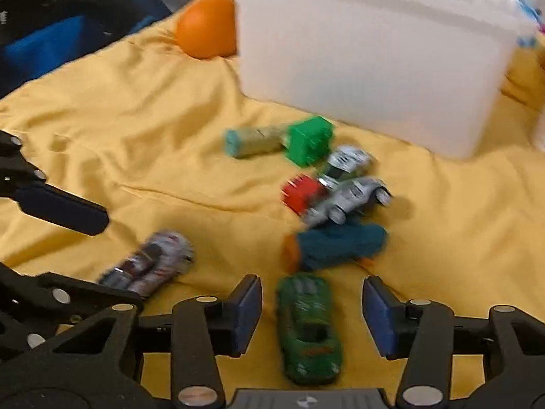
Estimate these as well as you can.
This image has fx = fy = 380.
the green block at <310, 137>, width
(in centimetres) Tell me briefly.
Just about 3 cm.
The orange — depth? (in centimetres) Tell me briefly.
It's 41 cm away.
